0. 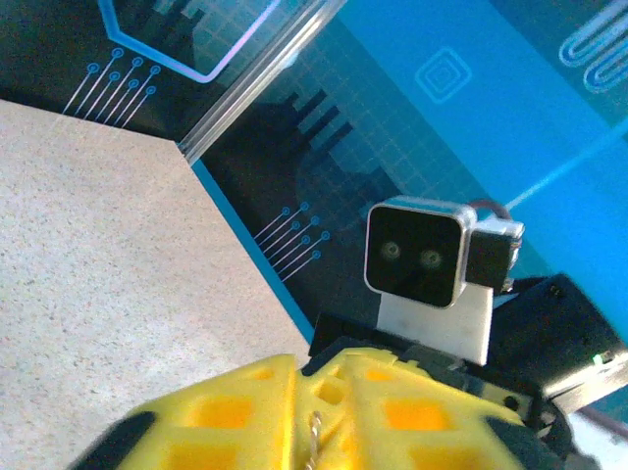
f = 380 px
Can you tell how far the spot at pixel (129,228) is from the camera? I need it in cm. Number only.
54.1
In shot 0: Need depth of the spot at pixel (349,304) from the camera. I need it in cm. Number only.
74.4
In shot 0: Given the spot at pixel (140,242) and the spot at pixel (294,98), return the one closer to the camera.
spot at pixel (140,242)
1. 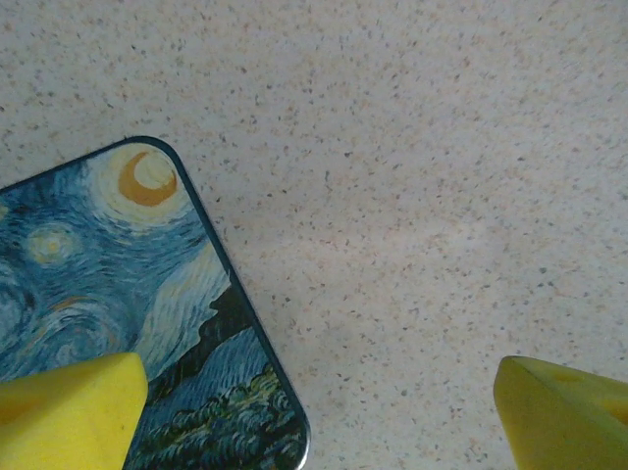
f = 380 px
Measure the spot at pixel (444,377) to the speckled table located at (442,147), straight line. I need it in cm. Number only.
13.4
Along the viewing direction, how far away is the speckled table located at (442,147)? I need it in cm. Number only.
23.2
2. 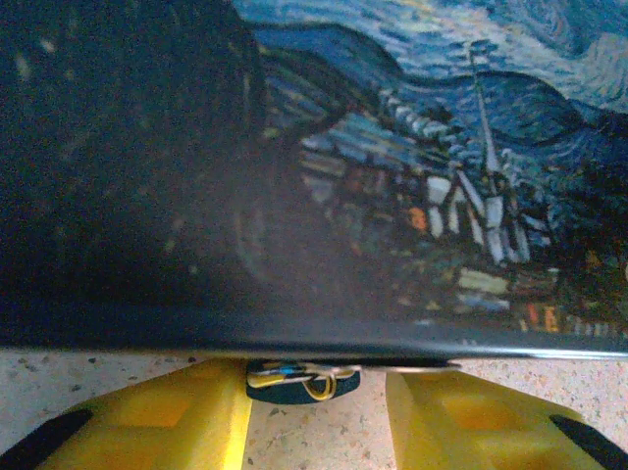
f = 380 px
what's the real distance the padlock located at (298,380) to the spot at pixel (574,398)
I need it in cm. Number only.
13.9
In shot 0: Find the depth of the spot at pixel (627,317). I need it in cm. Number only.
56.9
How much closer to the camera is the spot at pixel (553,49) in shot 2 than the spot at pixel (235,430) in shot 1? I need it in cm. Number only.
4.6
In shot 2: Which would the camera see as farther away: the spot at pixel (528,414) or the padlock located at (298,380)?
padlock located at (298,380)
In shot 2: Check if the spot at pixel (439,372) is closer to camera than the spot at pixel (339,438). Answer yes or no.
yes
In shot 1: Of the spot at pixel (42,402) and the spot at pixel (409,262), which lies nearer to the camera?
spot at pixel (42,402)
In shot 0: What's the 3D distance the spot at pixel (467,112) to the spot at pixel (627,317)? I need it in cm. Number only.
40.1
